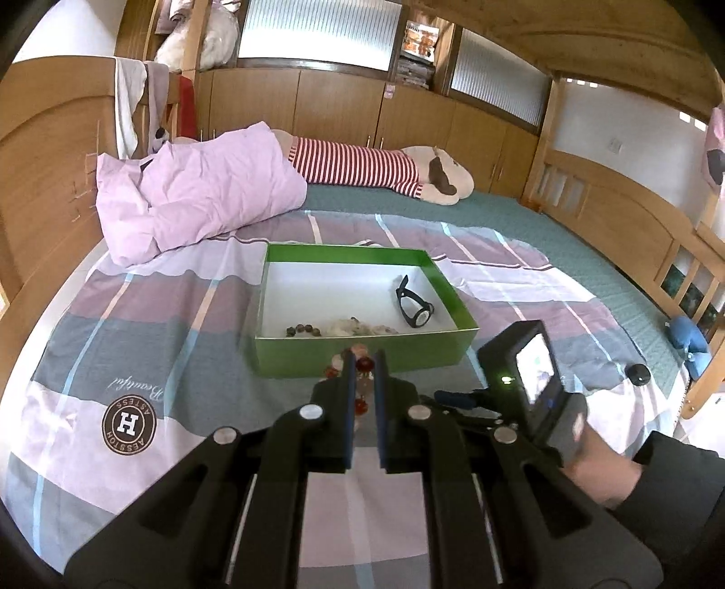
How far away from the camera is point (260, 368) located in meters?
0.295

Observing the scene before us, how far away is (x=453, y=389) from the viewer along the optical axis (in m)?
0.340

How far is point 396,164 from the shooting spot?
1027mm

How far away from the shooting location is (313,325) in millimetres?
392

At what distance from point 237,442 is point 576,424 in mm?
235

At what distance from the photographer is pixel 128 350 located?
0.277m

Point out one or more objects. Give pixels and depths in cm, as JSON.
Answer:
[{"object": "green box", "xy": [316, 361], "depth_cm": 30.7}, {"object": "black watch", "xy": [415, 306], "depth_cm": 46.7}, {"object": "pink quilt", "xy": [193, 190], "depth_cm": 49.5}, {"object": "striped plush toy", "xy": [386, 169], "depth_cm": 101.8}]

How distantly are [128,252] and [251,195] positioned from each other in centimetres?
30.6

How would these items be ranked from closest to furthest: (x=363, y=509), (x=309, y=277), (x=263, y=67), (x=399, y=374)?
(x=363, y=509) < (x=399, y=374) < (x=309, y=277) < (x=263, y=67)

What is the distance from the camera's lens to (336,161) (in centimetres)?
96.8

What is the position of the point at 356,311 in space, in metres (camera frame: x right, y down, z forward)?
(-0.009, 0.037, 0.432)

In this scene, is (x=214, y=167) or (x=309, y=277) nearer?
(x=309, y=277)

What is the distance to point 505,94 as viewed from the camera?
114.5cm

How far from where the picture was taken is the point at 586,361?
408 mm

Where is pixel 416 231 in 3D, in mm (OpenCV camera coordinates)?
(144, -152, 730)

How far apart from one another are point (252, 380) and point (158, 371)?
0.130 metres

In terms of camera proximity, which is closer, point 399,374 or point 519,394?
point 519,394

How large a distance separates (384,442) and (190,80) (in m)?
1.280
